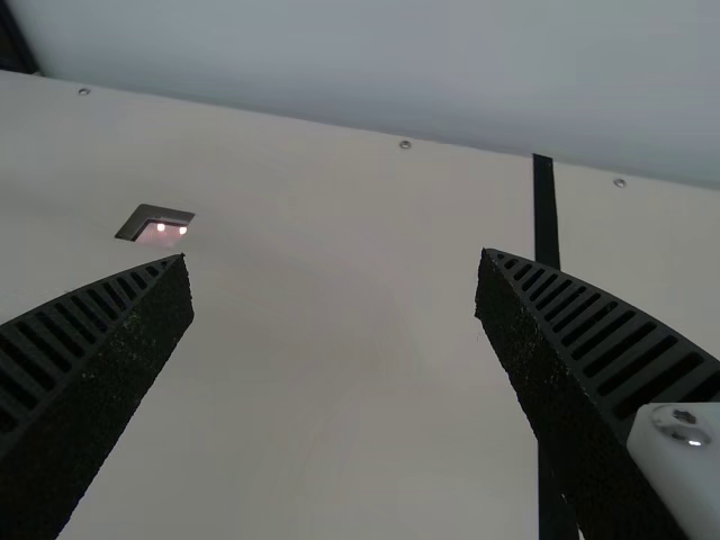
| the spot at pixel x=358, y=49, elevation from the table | 8 centimetres. |
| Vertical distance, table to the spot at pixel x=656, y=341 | 26 centimetres. |
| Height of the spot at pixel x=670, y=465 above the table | 27 centimetres. |
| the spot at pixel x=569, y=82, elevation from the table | 8 centimetres. |
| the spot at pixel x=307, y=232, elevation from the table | 0 centimetres. |
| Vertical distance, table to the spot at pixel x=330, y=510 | 0 centimetres. |
